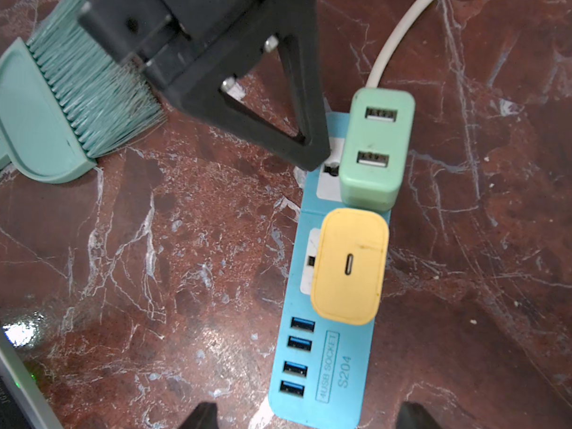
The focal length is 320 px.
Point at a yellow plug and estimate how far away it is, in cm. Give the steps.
Location: (350, 263)
Edge pixels: (315, 261), (384, 271)
Size in pixels = sqrt((384 - 315)^2 + (271 - 261)^2) = 70 px
Actual size: about 2.8 cm
Depth = focal length * actual size / size in pixels = 320 * 2.8 / 70 = 12.8 cm
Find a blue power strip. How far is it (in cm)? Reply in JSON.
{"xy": [315, 394], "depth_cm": 16.4}
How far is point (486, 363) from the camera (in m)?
0.18
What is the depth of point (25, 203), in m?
0.24
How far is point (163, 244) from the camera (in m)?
0.22
